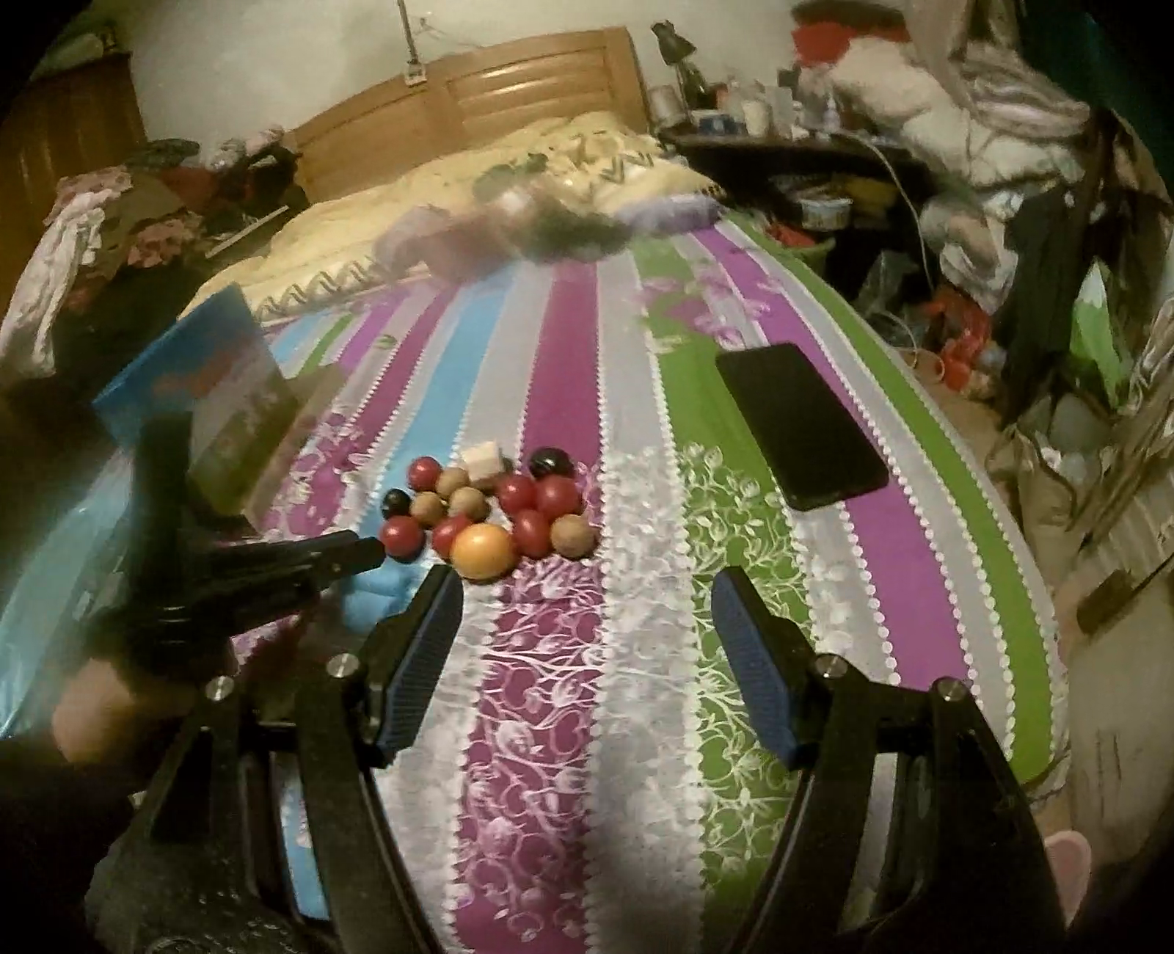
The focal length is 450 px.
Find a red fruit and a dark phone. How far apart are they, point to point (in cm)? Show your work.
Red fruit: at (532, 528), depth ≈ 26.6 cm
Dark phone: at (821, 459), depth ≈ 26.1 cm
Offset in the image plane ≈ 18.8 cm
Depth offset = 26.6 − 26.1 = 0.5 cm
Straight-line distance = √(offset in the image plane² + depth offset²) = √(18.8² + 0.5²) = 18.8 cm
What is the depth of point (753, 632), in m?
0.088
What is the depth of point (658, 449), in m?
0.306
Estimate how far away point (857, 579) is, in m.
0.204
